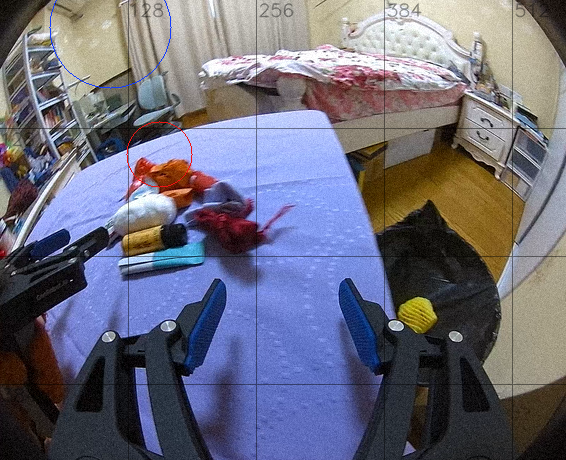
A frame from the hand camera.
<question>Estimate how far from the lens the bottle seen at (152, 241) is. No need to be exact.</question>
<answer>About 17 centimeters.</answer>
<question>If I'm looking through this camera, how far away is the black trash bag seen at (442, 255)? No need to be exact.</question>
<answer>About 32 centimeters.</answer>
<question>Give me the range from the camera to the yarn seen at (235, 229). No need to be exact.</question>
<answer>About 15 centimeters.</answer>
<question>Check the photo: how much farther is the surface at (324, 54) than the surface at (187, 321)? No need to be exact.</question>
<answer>About 129 centimeters.</answer>
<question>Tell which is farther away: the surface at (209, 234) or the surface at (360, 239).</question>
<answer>The surface at (209, 234).</answer>
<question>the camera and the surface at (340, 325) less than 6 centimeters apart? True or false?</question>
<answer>False.</answer>
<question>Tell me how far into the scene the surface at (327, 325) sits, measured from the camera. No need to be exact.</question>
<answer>About 12 centimeters.</answer>
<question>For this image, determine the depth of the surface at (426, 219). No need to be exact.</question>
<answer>About 31 centimeters.</answer>
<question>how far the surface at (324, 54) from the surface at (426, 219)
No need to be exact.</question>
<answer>About 180 centimeters.</answer>
